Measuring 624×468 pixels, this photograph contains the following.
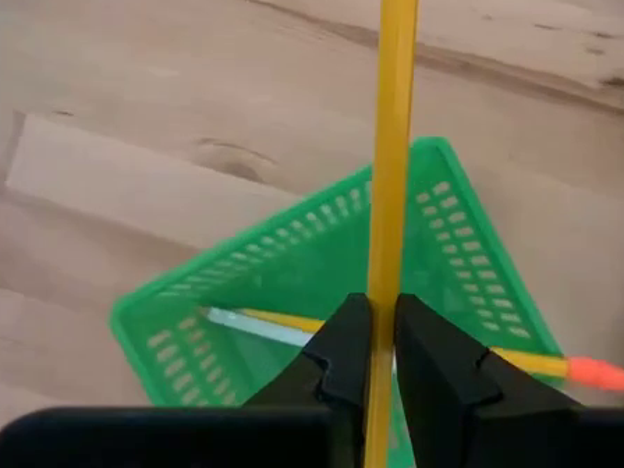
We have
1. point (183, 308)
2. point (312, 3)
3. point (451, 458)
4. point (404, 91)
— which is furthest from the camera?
point (312, 3)

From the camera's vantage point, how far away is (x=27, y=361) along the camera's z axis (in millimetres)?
247

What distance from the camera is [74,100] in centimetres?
24.6

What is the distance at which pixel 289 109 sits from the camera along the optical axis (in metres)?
0.238

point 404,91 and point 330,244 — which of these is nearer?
point 404,91

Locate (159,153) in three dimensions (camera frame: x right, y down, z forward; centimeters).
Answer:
(-8.0, -4.2, 24.3)

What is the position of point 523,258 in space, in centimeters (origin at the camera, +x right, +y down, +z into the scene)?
(11.0, 1.3, 22.8)

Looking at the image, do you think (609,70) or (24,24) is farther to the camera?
(24,24)

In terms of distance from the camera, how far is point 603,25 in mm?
226

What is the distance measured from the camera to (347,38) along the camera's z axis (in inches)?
9.29

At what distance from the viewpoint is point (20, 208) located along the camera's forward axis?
0.814ft

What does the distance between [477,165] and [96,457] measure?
0.742ft

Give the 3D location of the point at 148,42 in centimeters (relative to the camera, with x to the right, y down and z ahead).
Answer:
(-8.6, -10.1, 24.4)

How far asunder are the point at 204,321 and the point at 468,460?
18.0cm

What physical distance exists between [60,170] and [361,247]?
0.164 meters

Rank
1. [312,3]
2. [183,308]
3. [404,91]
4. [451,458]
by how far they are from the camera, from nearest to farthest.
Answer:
[451,458] < [404,91] < [183,308] < [312,3]

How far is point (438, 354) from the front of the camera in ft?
0.242

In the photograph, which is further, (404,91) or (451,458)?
(404,91)

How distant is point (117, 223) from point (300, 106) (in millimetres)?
114

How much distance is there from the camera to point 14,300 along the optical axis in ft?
0.813

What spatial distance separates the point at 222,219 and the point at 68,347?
106 mm

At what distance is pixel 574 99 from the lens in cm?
22.7

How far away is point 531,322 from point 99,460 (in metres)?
0.178
